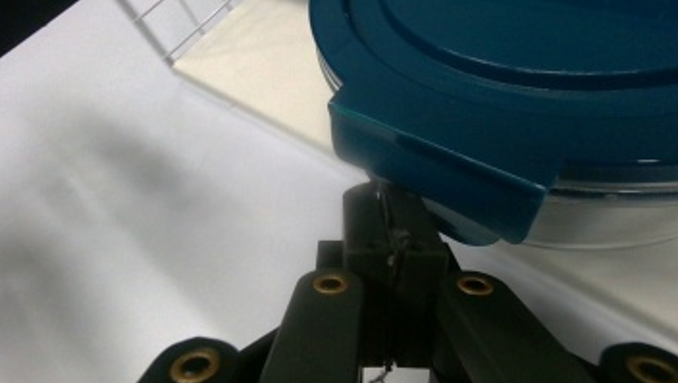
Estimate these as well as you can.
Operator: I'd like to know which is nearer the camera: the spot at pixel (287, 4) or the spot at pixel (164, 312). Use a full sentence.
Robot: Comparing the spot at pixel (287, 4) with the spot at pixel (164, 312), the nearer to the camera is the spot at pixel (164, 312).
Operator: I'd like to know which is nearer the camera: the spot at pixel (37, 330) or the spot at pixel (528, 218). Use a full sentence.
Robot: Comparing the spot at pixel (37, 330) with the spot at pixel (528, 218), the nearer to the camera is the spot at pixel (528, 218).
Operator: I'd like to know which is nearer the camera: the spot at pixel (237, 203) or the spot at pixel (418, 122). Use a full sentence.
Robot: Comparing the spot at pixel (237, 203) with the spot at pixel (418, 122), the nearer to the camera is the spot at pixel (418, 122).
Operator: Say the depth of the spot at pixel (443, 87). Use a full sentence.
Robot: The camera sees the spot at pixel (443, 87) at a depth of 90 mm.
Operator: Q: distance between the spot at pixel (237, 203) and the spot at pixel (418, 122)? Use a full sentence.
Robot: The 3D distance between the spot at pixel (237, 203) and the spot at pixel (418, 122) comes to 131 mm.
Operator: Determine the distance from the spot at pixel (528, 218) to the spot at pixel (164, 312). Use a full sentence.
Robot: The Euclidean distance from the spot at pixel (528, 218) to the spot at pixel (164, 312) measures 155 mm.
